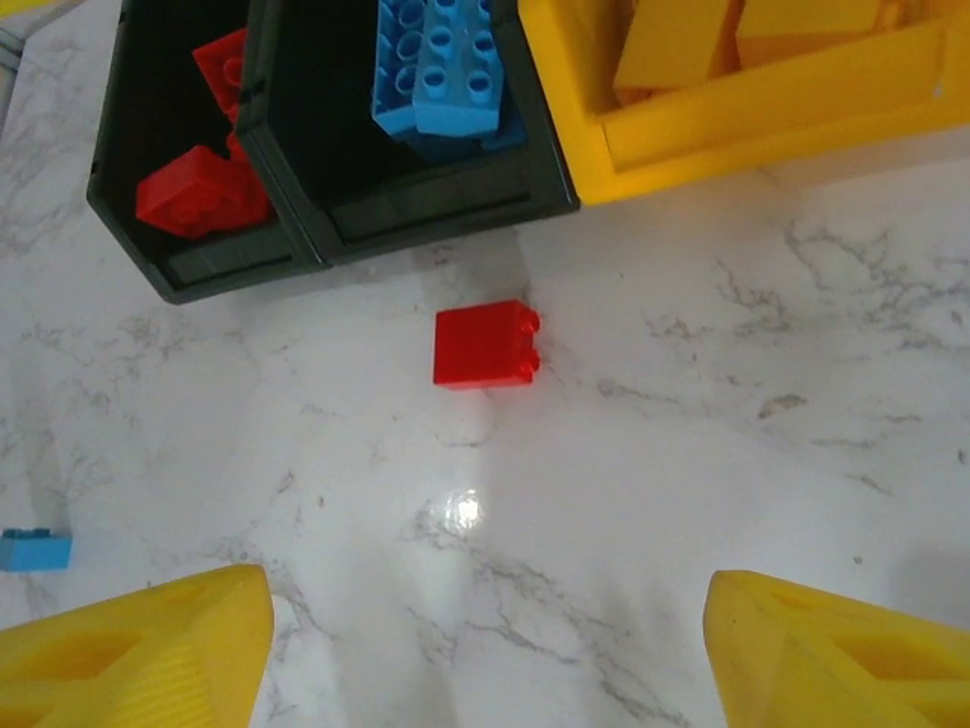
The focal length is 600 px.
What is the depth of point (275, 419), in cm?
31.0
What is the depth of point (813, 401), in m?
0.189
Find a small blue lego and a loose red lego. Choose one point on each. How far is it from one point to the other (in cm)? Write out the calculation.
Small blue lego: at (35, 549), depth: about 36.1 cm
Loose red lego: at (487, 346), depth: about 23.6 cm
Difference in the image plane: about 30.0 cm
Depth difference = 36.1 - 23.6 = 12.5 cm
Straight-line distance = sqrt(difference in the image plane^2 + depth difference^2) = sqrt(30.0^2 + 12.5^2) = 32.5 cm
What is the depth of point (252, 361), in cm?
32.8
